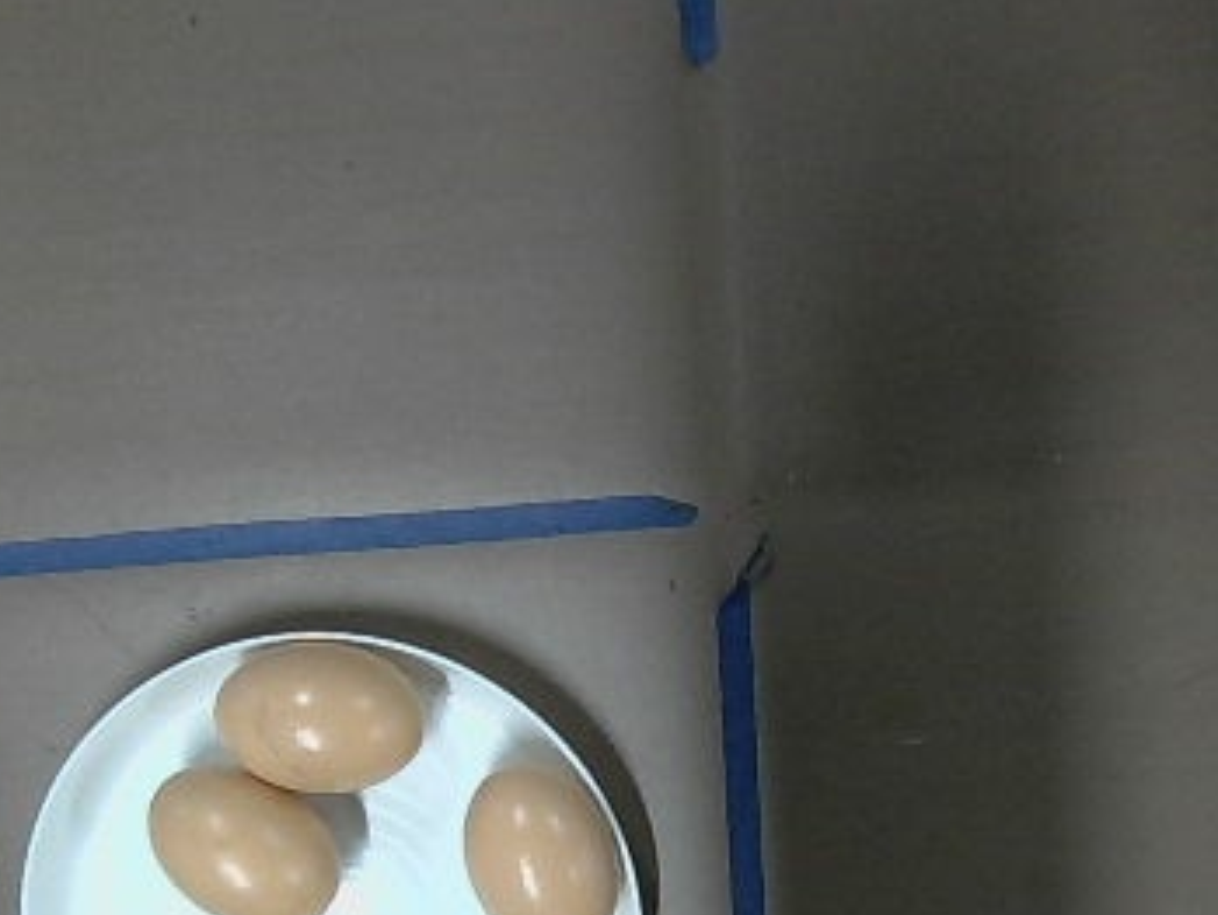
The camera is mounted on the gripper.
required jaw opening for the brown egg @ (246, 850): 1.5 inches
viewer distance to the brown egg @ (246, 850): 17.7 inches
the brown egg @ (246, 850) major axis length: 2.3 inches
